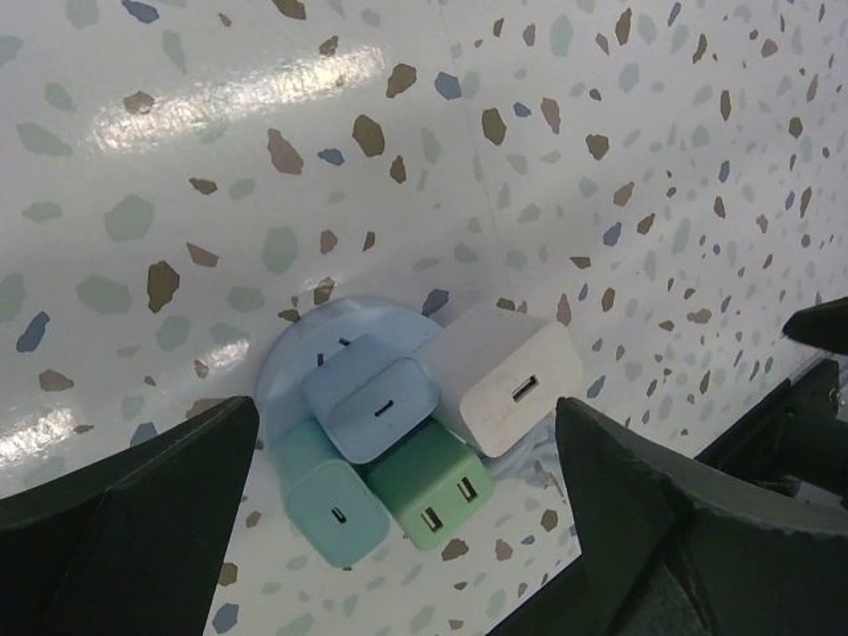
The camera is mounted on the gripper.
### A curtain drawn sideways across the camera's view hides the USB port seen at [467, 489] sooner than the blue charger seen at [327, 502]. Was it drawn from the right or left?
Right.

### If the image were rotated 180 degrees, which side of the blue charger seen at [327, 502] would the USB port be on, left or right?
Left.

### If the items were listed from top to bottom as they appear in the image, would the USB port come before the white charger seen at [501, 365]?
No.

